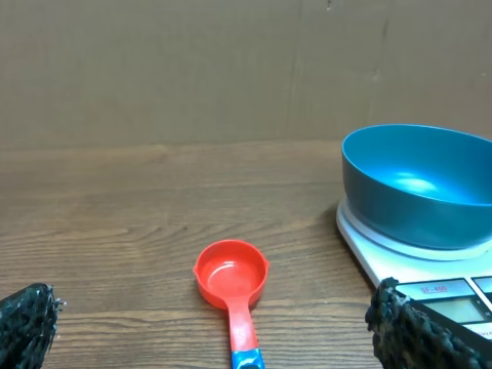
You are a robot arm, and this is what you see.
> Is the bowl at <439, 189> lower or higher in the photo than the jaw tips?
Higher.
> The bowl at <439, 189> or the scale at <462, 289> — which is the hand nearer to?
The scale.
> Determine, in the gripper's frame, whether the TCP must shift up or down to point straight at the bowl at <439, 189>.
Down.
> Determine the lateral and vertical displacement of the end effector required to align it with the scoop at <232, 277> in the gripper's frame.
Right: 0.014 m and down: 0.145 m.
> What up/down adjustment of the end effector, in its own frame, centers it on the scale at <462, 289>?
Down: 0.132 m.
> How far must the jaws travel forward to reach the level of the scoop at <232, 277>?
About 0.175 m.
